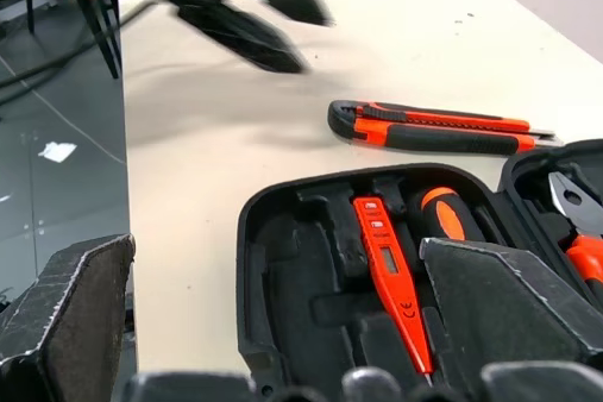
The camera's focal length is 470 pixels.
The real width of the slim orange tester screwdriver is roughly 1.8 centimetres.
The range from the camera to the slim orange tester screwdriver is 23.4 centimetres.
